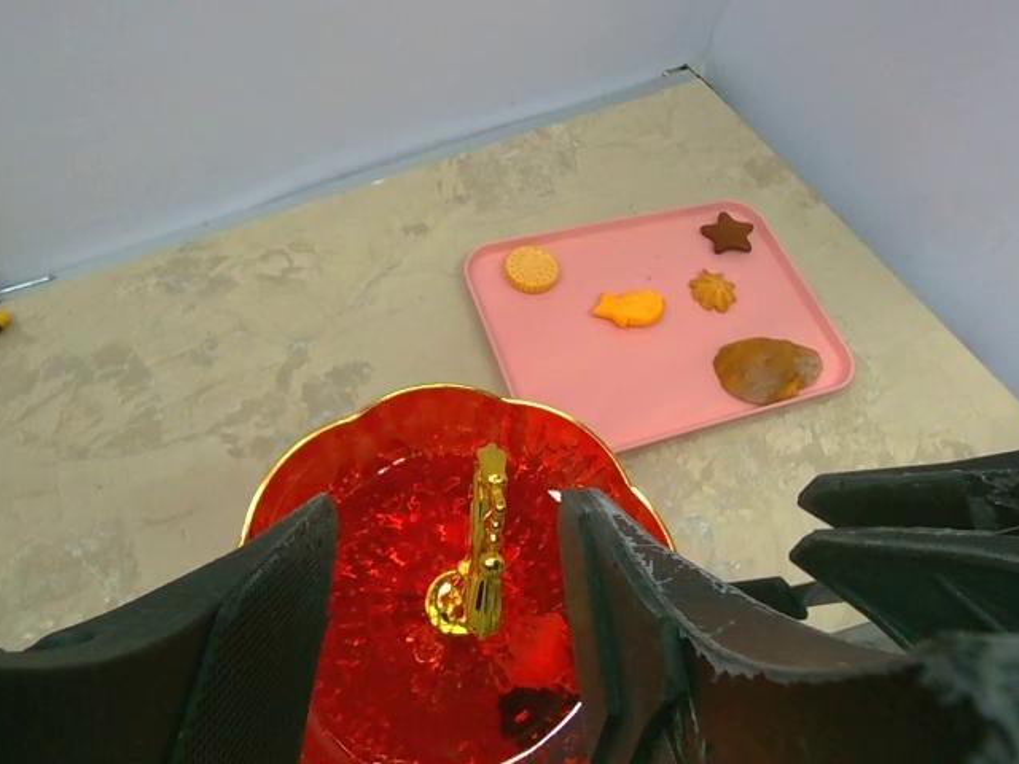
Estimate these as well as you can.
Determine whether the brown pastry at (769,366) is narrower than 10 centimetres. Yes.
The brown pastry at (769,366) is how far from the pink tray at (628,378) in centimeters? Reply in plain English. The estimated distance from the brown pastry at (769,366) to the pink tray at (628,378) is 12.4 centimetres.
